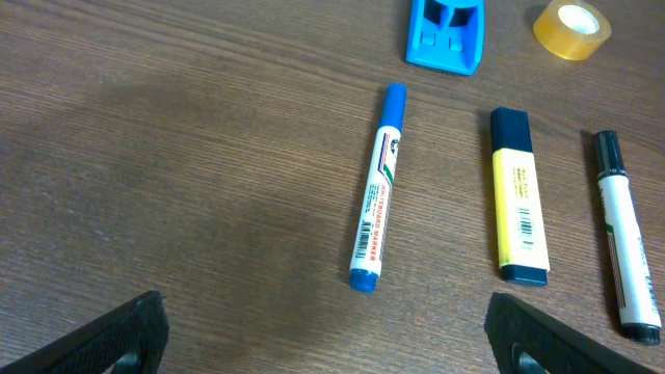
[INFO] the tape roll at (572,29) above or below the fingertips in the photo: above
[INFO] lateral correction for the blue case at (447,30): right by 9.3cm
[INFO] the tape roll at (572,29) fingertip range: 31.0cm
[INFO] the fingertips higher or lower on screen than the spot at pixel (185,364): higher
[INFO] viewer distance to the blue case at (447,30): 26.9cm
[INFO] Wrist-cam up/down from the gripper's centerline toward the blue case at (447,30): up
